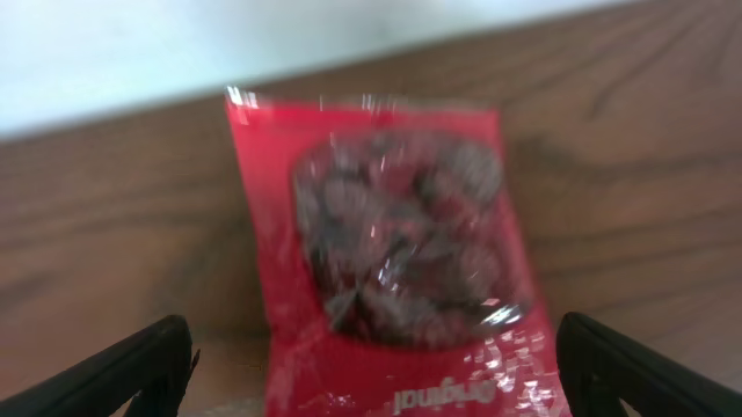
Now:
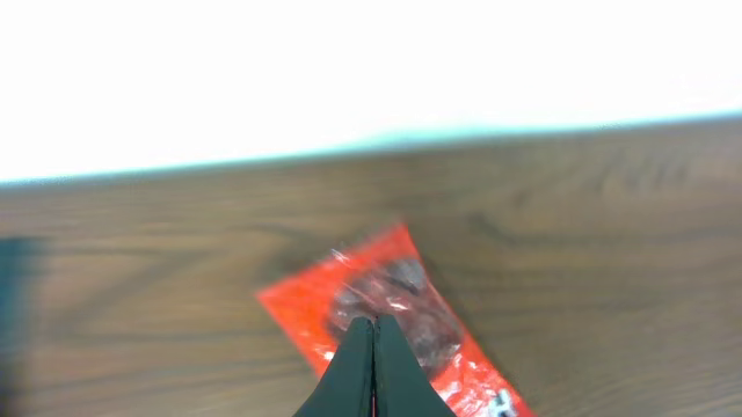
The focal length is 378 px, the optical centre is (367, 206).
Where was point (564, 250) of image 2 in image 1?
[689, 181]
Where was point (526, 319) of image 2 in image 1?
[657, 312]
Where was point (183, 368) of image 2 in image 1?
out of view
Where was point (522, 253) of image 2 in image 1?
[621, 195]
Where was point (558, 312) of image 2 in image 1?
[708, 290]
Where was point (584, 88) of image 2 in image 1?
out of view
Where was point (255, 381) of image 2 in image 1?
out of view
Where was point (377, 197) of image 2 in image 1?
hidden
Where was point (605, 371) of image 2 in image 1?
out of view
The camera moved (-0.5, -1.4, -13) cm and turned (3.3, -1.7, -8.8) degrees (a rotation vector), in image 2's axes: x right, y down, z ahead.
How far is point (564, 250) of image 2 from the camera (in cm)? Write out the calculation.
Same point in image 1: (689, 181)
Lens distortion: small
With the camera's turn undone = (689, 181) rotated by (-3.3, 1.7, 8.8) degrees = (708, 254)
Disparity in x = 708 - 564 = 144 px
Pixels from centre = 708 - 367 = 341 px
Depth = (focal length * move right - pixels from centre * move ahead) / disparity = (378 * (-0.5) - 341 * (-13)) / 144 = (-189 - (-4433)) / 144 = 4244 / 144 = 29.5 cm
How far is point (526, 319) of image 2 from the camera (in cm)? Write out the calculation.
Same point in image 1: (657, 312)
Lens distortion: small
With the camera's turn undone = (657, 312) rotated by (-3.3, 1.7, 8.8) degrees = (659, 385)
Disparity in x = 659 - 526 = 133 px
Pixels from centre = 659 - 367 = 292 px
Depth = (focal length * move right - pixels from centre * move ahead) / disparity = (378 * (-0.5) - 292 * (-13)) / 133 = (-189 - (-3796)) / 133 = 3607 / 133 = 27.1 cm
